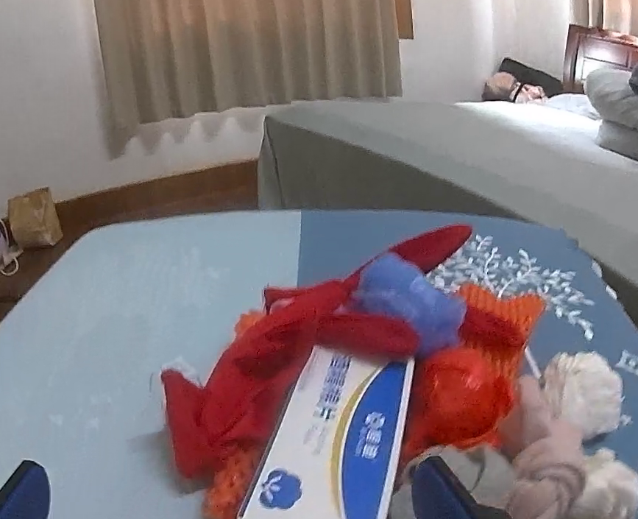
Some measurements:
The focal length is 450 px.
Query: Distance of the spot at pixel (26,297) from the lens?
Result: The range from the camera to the spot at pixel (26,297) is 0.37 m.
Query: What's the camera depth reading for the spot at pixel (236,350)?
Result: The camera is separated from the spot at pixel (236,350) by 0.23 m.
Query: Judging by depth only, is the spot at pixel (3,425) nearer to the viewer than the spot at pixel (6,113)? Answer yes or no.
Result: yes
Query: Find the distance between the spot at pixel (15,219) and the camera.
Result: The z-distance from the camera to the spot at pixel (15,219) is 1.69 m.
Query: Let me know the depth of the spot at pixel (76,57).
Result: Seen from the camera, the spot at pixel (76,57) lies at a depth of 1.65 m.
Query: Could you work out the distance between the spot at pixel (76,57) and the spot at pixel (6,113)?
Result: The spot at pixel (6,113) lies at a distance from the spot at pixel (76,57) of about 0.40 m.
Query: Estimate depth: the spot at pixel (371,136).
Result: Seen from the camera, the spot at pixel (371,136) lies at a depth of 1.23 m.
